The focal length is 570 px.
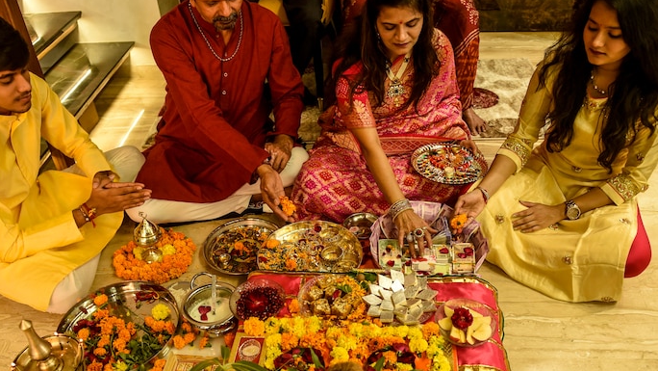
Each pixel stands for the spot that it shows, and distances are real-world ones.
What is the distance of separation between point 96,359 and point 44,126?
110cm

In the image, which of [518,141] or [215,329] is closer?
[215,329]

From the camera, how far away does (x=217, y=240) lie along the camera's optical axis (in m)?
2.73

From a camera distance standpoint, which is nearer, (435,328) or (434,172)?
(435,328)

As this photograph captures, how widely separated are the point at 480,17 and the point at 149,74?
108 inches

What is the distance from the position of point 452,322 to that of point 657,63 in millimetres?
1198

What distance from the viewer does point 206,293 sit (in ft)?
7.54

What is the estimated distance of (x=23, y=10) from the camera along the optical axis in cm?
411

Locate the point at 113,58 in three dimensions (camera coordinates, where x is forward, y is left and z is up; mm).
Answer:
(4088, 1540, 910)

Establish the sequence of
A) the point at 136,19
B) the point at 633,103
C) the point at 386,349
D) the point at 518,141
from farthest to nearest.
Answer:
the point at 136,19 > the point at 518,141 > the point at 633,103 > the point at 386,349

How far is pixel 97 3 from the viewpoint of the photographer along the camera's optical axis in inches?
162

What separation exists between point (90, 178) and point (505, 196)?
6.10ft

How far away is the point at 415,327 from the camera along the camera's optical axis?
1.89 m

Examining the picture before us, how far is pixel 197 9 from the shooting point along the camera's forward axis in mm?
2590

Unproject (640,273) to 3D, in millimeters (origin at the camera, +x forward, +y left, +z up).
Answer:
(2445, -1315, -369)

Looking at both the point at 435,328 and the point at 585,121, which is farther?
the point at 585,121

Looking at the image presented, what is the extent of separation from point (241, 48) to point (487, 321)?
171 centimetres

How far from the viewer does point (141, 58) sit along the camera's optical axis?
4.34 metres

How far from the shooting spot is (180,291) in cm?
241

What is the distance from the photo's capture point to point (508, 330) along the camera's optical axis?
2.36m

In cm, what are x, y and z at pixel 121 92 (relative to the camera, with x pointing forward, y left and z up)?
(425, 154, 69)

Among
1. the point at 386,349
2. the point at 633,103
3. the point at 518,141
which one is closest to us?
the point at 386,349

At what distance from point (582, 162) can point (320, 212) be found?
1.19 metres
